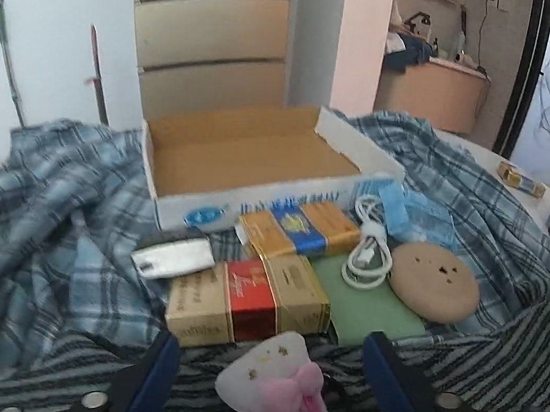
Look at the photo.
Tell me how far into the scene the cardboard box at pixel column 244, row 301 sits, measured from the camera. Measure in millimeters. Answer in JSON. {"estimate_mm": 177}
how long the cardboard box at pixel column 244, row 301 is, in millimeters? Answer in JSON. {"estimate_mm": 91}
For this image, determine the depth of the round tan disc at pixel column 434, row 284. Measure in millimeters. Answer in JSON. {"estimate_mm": 213}
